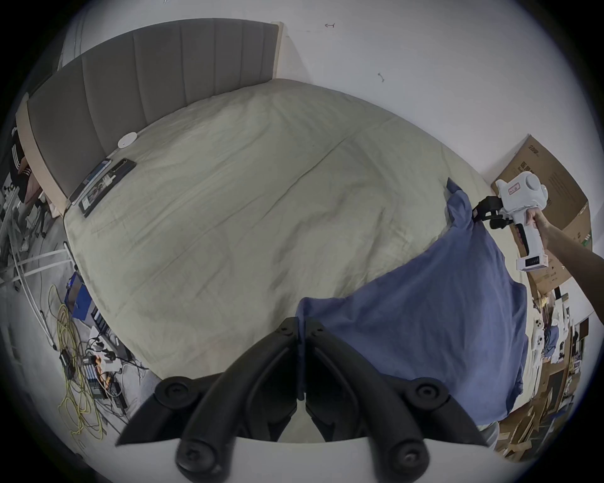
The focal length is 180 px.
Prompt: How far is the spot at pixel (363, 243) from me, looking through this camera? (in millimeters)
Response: 228 millimetres.

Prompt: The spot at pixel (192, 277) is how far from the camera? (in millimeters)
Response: 168 millimetres.

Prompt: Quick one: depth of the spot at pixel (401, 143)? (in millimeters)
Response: 456 millimetres.

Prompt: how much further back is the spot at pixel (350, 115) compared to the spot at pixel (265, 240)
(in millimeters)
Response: 290 millimetres.

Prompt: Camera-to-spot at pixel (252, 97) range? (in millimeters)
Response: 476 millimetres.

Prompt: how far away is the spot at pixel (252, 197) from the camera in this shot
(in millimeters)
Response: 236 millimetres.

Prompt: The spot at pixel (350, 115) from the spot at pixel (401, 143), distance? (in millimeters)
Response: 197 millimetres.

